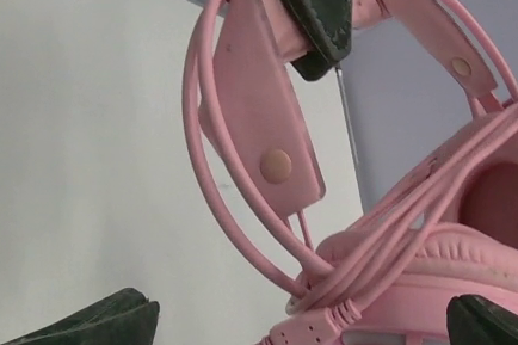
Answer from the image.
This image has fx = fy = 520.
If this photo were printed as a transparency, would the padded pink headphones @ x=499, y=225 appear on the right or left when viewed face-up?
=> right
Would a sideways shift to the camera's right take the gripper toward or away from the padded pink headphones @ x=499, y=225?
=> toward
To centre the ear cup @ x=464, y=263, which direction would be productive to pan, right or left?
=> right
